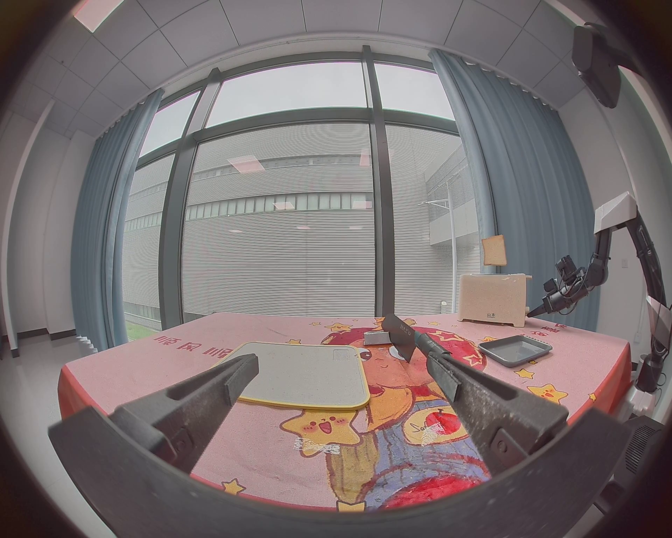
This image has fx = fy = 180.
**Need the farther of the spot at (x=257, y=319) and the spot at (x=427, y=195) from the camera.**
spot at (x=427, y=195)

**Report the depth value at the spot at (x=280, y=297). I need it in millimeters. No need to be exact.**
1101

**What's the camera's distance to the spot at (x=271, y=314)? I need it in millimeters. No need to be exact.**
1101

**Depth to the spot at (x=411, y=159), please. I need it in millimeters. No need to be exact.**
1071

**How far off is the spot at (x=340, y=187) from whoever took this picture? I need it in millimeters. No need to be exact.**
1100

**Tell me the distance from the viewpoint to the spot at (x=351, y=284). I need it in millimeters. No need to be exact.**
1094

